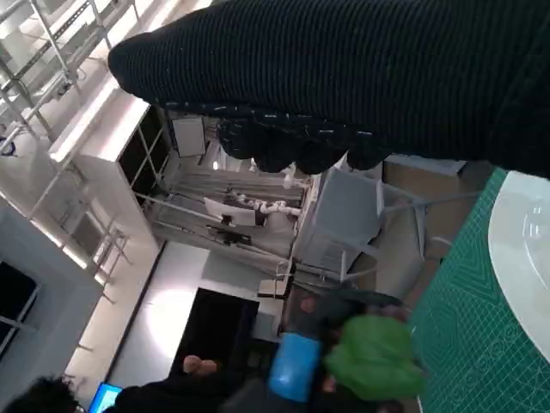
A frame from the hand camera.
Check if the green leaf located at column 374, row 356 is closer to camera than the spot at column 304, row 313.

Yes.

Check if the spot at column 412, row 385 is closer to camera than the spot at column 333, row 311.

Yes.

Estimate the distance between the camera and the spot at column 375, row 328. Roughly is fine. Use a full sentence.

The camera is separated from the spot at column 375, row 328 by 20cm.

